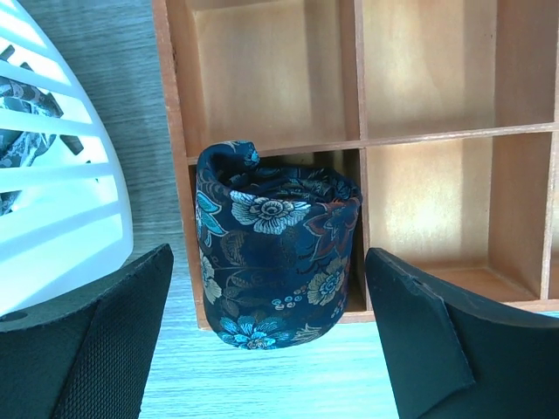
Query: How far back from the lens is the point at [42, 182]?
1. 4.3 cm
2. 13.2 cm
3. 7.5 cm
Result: 2. 13.2 cm
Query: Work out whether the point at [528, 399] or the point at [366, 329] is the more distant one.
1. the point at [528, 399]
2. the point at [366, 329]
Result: 2. the point at [366, 329]
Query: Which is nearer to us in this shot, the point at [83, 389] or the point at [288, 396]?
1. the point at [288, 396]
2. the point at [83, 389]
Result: 2. the point at [83, 389]
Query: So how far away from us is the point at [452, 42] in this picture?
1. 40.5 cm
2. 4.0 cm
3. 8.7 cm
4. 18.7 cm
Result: 4. 18.7 cm
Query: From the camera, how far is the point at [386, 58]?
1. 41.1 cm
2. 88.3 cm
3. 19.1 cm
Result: 3. 19.1 cm
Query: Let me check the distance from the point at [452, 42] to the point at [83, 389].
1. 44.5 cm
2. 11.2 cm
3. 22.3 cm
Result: 3. 22.3 cm
